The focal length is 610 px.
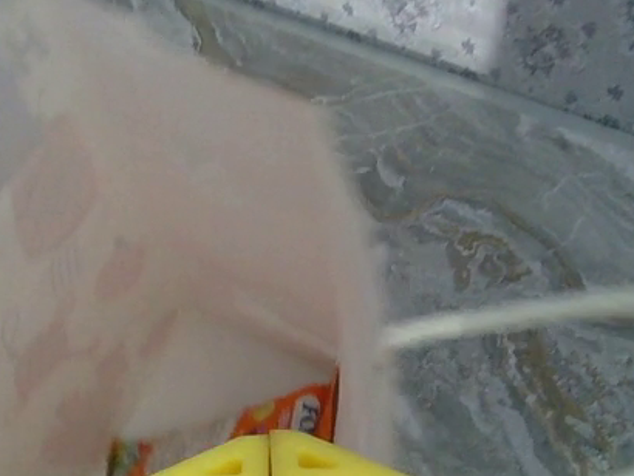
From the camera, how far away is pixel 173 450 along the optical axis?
1.181 feet

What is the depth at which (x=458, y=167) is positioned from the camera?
1.508ft

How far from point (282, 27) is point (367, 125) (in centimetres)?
15.3

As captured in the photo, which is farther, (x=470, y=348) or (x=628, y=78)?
(x=628, y=78)

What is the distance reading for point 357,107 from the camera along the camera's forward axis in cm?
50.2

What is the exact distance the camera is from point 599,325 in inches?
15.13

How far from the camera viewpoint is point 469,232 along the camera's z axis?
1.404 feet

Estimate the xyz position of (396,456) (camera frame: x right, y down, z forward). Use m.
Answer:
(0.045, 0.126, 0.353)

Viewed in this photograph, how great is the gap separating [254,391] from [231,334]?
4.2 centimetres

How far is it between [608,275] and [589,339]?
48 millimetres

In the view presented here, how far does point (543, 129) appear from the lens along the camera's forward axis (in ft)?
1.54

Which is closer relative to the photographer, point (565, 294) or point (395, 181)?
point (565, 294)

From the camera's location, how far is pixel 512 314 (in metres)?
0.39

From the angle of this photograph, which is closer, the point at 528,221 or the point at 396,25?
the point at 528,221

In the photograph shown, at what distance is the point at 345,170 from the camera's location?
0.47m

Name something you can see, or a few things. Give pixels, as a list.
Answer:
- orange packet (300, 414)
- bag (76, 251)

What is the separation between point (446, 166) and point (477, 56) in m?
0.11

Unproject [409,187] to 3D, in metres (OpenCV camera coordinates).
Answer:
(0.067, -0.037, 0.453)
